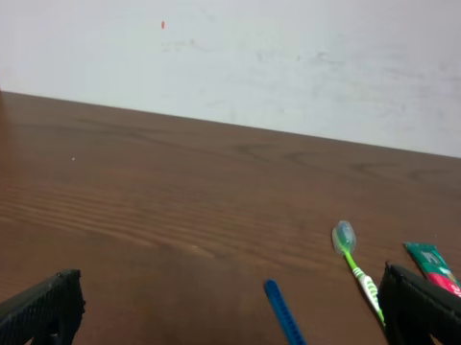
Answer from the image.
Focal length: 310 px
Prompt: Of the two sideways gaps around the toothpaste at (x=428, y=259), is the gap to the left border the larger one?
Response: yes

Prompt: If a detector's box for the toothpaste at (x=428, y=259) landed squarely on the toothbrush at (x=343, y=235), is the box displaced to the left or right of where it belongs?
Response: left

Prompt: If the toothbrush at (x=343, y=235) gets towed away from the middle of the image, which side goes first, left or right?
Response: right

